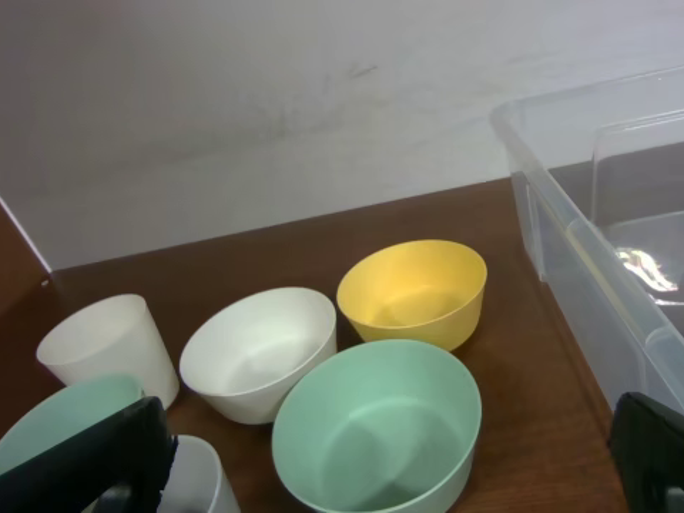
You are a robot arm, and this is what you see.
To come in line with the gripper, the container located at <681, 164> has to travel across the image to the left.
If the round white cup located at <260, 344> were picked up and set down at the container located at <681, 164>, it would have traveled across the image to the right.
